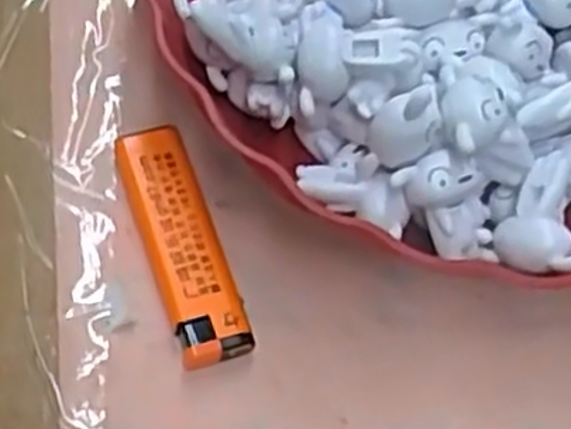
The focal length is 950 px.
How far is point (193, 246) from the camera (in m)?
0.300
